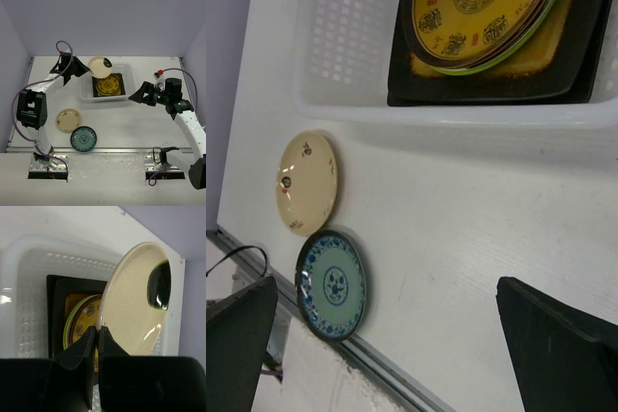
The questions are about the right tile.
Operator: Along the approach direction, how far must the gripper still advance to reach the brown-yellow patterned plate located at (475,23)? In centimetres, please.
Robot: 25.1 centimetres forward.
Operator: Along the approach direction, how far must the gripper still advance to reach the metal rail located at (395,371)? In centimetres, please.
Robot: 8.1 centimetres forward.
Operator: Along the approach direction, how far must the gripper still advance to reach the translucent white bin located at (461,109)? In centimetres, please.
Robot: 14.9 centimetres forward.
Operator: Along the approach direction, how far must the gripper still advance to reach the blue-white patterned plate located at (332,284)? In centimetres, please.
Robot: 19.8 centimetres forward.
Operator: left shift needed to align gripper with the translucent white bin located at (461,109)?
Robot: No.
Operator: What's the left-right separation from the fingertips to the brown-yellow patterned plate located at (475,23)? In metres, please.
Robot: Estimate: 0.076 metres to the right.
